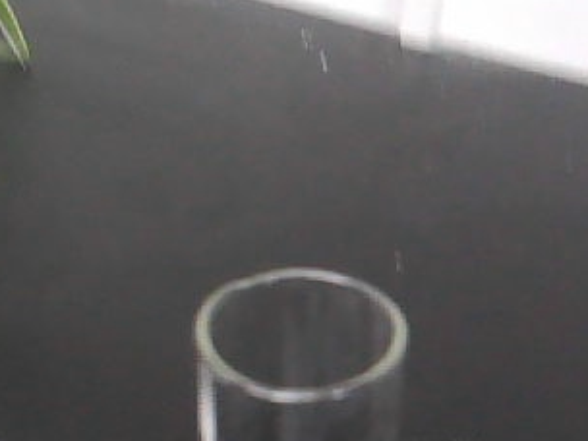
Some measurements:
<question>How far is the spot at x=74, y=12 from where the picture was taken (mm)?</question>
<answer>783 millimeters.</answer>
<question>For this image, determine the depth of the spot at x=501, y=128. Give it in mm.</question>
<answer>650 millimeters.</answer>
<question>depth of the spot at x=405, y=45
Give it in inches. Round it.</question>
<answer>30 inches.</answer>
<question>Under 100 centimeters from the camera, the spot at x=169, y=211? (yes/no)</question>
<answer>Yes.</answer>
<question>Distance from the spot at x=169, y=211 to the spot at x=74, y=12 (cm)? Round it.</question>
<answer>31 centimeters.</answer>
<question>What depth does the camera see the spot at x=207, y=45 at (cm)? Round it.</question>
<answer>74 centimeters.</answer>
